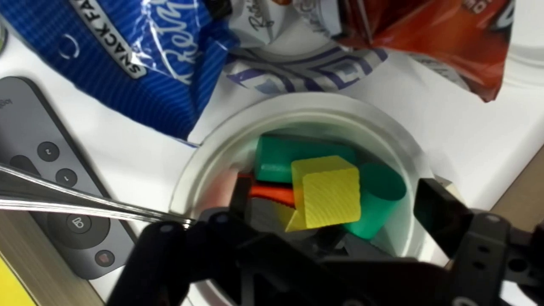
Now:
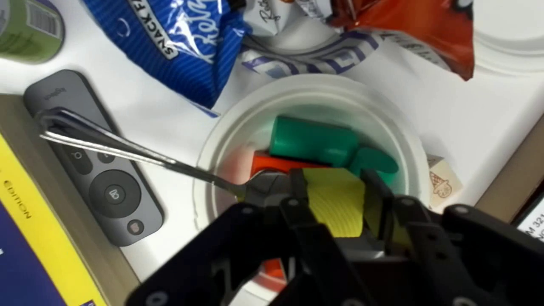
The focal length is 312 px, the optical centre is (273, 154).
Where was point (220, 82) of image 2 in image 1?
[201, 101]
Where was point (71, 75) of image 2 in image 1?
[18, 83]
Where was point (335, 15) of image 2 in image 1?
[345, 35]
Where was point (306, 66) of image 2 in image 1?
[303, 80]
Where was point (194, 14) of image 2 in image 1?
[166, 24]
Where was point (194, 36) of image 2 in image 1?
[167, 52]
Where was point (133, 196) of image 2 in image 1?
[100, 225]
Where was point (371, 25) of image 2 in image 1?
[388, 46]
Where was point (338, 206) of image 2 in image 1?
hidden
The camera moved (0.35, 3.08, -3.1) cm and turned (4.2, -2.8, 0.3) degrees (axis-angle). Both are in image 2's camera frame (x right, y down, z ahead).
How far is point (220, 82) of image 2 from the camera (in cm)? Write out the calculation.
Match in image 1: (201, 101)
Lens distortion: small
Without the rotation = (201, 101) rotated by (-4.2, 2.8, -0.3) degrees = (217, 125)
Disparity in y = 125 - 82 = 43 px
Pixels from centre = 125 - 154 = -29 px
Depth = (focal length * move down - pixels from centre * move ahead) / disparity = (312 * 3.08 - (-29) * (-3.1)) / 43 = (960.96 - 89.9) / 43 = 871.06 / 43 = 20.3 cm
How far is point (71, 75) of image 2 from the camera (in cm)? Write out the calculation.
Match in image 1: (18, 83)
Lens distortion: small
Without the rotation = (18, 83) rotated by (-4.2, 2.8, -0.3) degrees = (45, 110)
Disparity in y = 110 - 75 = 35 px
Pixels from centre = 110 - 154 = -44 px
Depth = (focal length * move down - pixels from centre * move ahead) / disparity = (312 * 3.08 - (-44) * (-3.1)) / 35 = (960.96 - 136.4) / 35 = 824.56 / 35 = 23.6 cm
